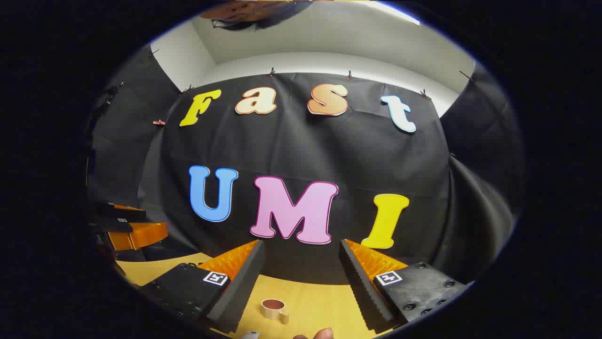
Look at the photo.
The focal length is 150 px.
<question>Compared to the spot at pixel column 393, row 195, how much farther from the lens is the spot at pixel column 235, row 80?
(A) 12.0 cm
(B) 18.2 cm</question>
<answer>B</answer>
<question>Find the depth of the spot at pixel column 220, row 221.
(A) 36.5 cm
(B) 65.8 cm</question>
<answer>B</answer>
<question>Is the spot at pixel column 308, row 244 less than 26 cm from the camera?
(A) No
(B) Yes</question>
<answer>A</answer>
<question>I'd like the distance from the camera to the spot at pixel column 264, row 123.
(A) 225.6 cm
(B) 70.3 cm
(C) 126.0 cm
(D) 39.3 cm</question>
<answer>B</answer>
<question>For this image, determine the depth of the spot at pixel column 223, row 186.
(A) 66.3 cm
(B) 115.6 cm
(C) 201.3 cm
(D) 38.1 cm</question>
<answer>A</answer>
